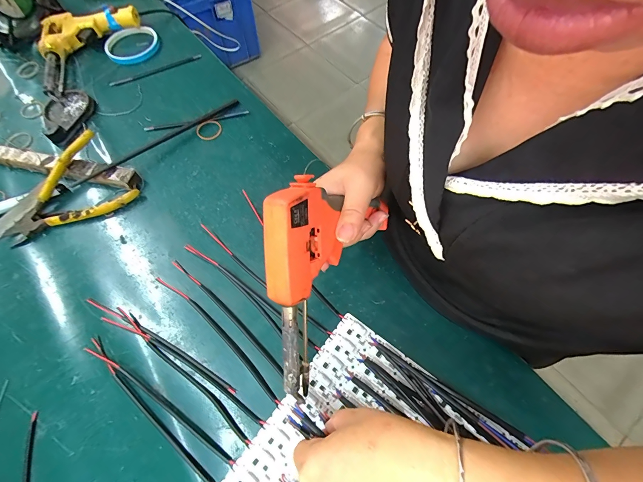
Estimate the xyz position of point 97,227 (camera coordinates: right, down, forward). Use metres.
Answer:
(-0.266, -0.016, 0.371)

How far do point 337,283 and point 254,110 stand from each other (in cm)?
28.3

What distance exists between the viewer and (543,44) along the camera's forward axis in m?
0.074

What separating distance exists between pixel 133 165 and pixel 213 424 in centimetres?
32.0

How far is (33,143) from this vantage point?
0.415 metres

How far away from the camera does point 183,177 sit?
0.402m

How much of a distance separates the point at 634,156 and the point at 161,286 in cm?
37.6

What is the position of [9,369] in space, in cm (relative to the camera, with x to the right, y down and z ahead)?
(-30.8, 12.6, 30.8)

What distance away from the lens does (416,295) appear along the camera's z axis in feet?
1.085

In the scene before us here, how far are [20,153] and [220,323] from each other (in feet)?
1.114

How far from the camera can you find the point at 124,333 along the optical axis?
0.319m

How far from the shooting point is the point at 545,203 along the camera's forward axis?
6.04 inches

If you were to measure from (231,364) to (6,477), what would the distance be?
20.3 centimetres

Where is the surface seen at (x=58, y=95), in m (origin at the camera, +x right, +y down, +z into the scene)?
(-0.370, -0.204, 0.440)

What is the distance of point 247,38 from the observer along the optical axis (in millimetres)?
1525

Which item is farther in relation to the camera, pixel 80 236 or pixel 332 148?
pixel 332 148

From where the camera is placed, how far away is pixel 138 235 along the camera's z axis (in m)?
0.365

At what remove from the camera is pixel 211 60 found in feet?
1.636

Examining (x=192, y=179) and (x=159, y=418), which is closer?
(x=159, y=418)

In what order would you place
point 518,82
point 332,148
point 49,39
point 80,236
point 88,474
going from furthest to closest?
point 332,148 → point 49,39 → point 80,236 → point 88,474 → point 518,82

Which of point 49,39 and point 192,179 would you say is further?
point 49,39

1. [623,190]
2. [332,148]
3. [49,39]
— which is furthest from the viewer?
[332,148]

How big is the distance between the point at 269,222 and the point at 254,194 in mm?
176
